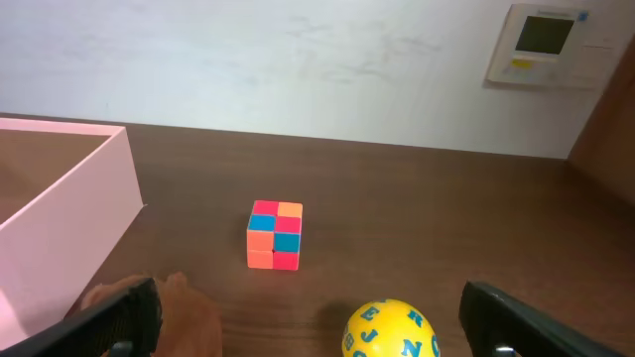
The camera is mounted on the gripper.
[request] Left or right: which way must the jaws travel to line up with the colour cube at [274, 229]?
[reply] Going by the photo, left.
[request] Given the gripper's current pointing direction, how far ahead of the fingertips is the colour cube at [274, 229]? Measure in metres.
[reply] Looks like 0.185 metres.
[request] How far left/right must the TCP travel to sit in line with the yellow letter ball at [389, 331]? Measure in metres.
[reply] Something like 0.048 metres to the right.
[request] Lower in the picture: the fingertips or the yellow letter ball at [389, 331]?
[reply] The yellow letter ball at [389, 331] is lower in the picture.
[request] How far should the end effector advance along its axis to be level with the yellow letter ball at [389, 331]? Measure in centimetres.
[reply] It's 7.5 centimetres.
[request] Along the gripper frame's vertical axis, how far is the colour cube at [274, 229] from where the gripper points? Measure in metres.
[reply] Go 0.101 metres down.
